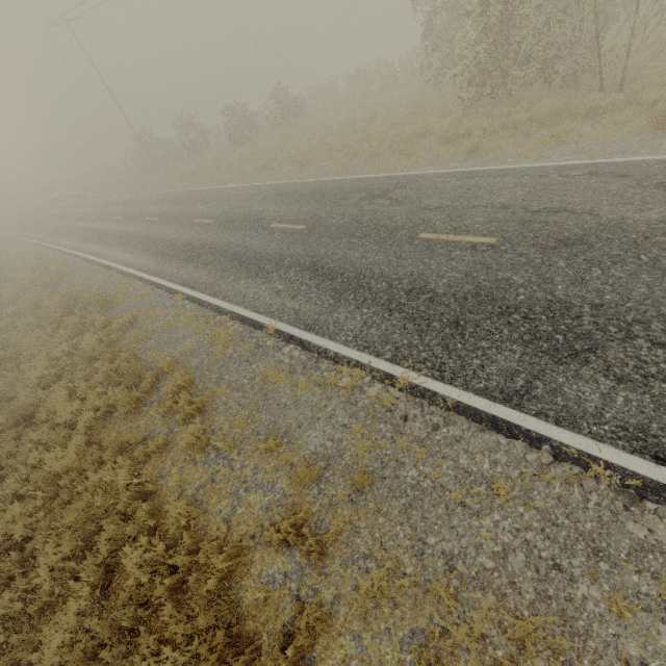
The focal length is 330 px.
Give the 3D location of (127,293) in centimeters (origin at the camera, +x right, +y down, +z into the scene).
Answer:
(-779, -148, 1262)

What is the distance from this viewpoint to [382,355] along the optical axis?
5867 millimetres

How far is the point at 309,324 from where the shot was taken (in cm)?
720

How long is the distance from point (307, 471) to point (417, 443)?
5.28 ft

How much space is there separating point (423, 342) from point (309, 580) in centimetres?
375

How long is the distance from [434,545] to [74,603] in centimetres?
476

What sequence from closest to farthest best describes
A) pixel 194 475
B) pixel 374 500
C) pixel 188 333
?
pixel 374 500
pixel 194 475
pixel 188 333

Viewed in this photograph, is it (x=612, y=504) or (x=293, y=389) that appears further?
(x=293, y=389)

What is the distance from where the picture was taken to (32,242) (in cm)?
2797

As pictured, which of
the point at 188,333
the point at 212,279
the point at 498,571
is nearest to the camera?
the point at 498,571

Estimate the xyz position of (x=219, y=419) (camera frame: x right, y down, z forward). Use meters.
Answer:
(-2.18, 1.66, 6.37)

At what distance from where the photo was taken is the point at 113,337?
9984 millimetres

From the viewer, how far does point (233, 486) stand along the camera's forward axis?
17.2ft

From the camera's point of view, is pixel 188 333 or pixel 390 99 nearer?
pixel 188 333

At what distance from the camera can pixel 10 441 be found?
25.0ft

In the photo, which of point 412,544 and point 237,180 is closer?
point 412,544

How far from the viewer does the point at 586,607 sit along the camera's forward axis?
10.1 feet

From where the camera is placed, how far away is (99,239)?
1961cm

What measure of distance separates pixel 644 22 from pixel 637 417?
11.1 meters

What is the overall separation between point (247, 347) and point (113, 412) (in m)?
3.51

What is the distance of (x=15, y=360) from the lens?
11.7 m

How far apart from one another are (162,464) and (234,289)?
16.2 feet

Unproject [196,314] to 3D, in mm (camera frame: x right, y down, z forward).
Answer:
(-3833, -510, 9328)
